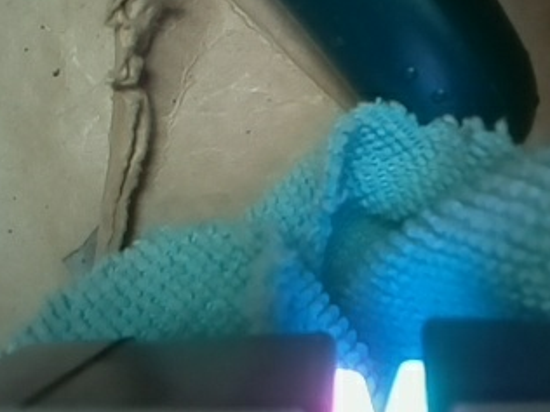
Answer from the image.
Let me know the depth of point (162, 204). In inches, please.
About 4.5 in
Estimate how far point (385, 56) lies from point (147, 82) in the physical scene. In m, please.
About 0.046 m
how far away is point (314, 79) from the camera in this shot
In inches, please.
About 4.4 in
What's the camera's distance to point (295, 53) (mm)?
About 110 mm
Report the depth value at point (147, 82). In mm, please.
About 110 mm
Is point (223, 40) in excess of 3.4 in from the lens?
Yes
